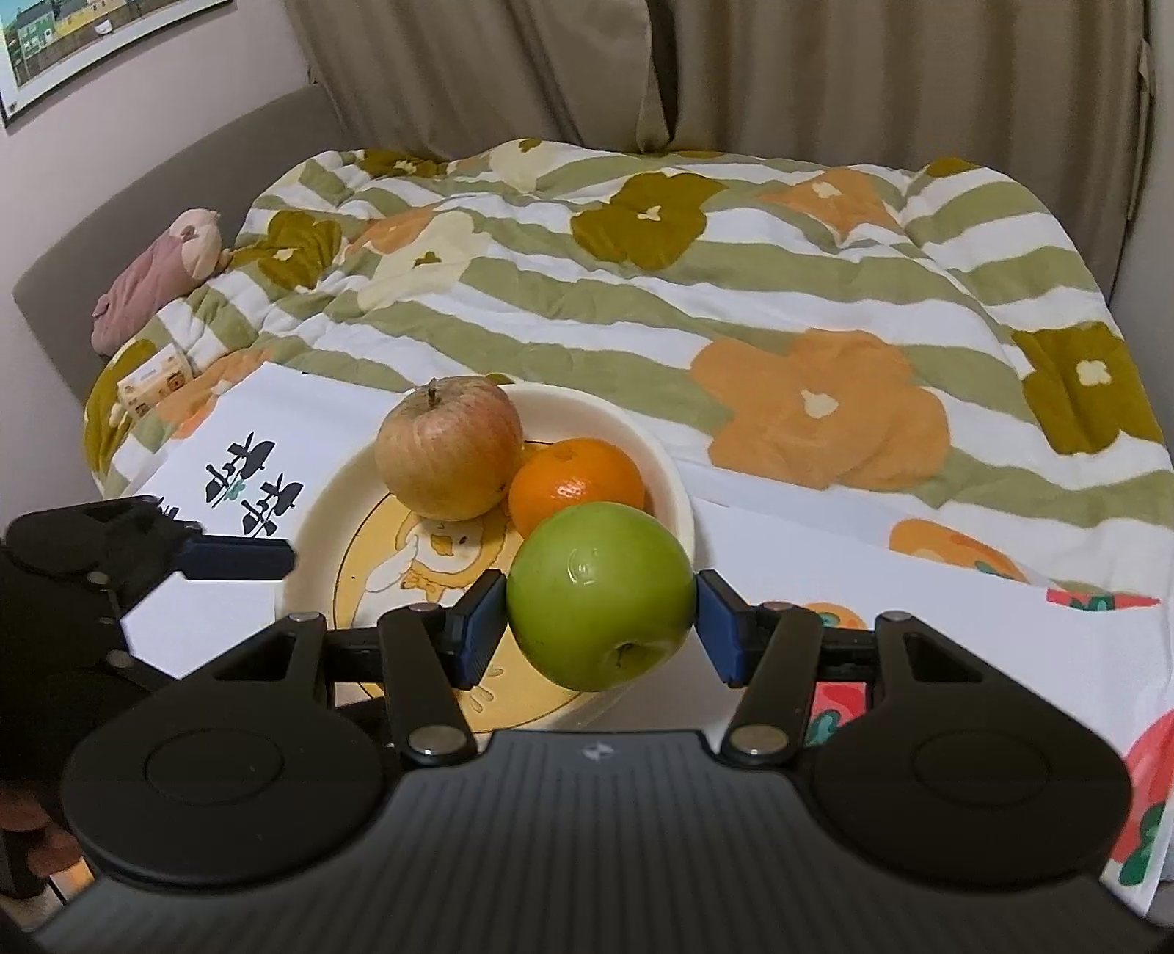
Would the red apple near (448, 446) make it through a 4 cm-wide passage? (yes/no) No
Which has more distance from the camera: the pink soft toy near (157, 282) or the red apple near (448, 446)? pink soft toy
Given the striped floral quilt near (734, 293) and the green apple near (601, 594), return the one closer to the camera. green apple
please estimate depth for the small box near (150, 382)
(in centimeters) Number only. 75.0
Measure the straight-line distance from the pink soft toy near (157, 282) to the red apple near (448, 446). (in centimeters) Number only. 112.5
